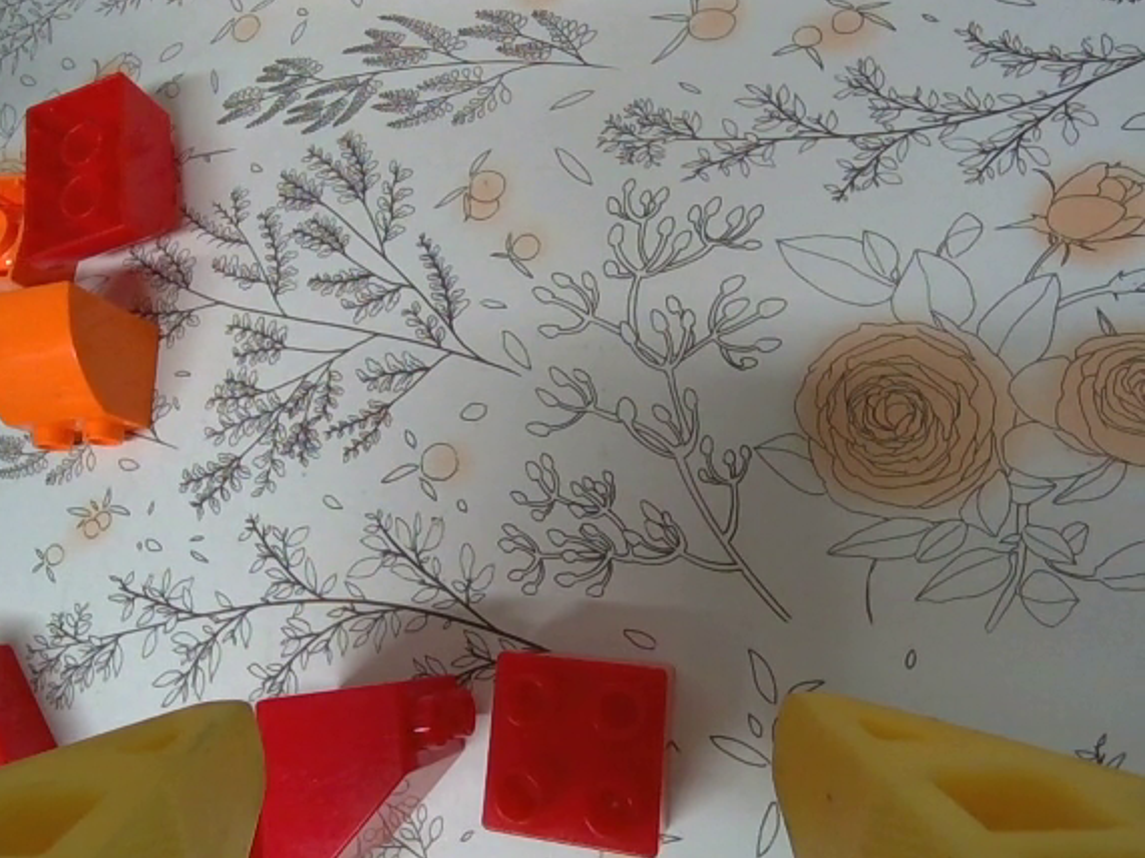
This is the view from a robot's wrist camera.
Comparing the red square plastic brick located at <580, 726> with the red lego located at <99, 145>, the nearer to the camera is the red square plastic brick.
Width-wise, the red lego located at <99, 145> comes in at 3.7 cm.
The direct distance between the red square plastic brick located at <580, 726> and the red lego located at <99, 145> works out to 18.6 cm.
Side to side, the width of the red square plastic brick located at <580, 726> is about 3.1 cm.
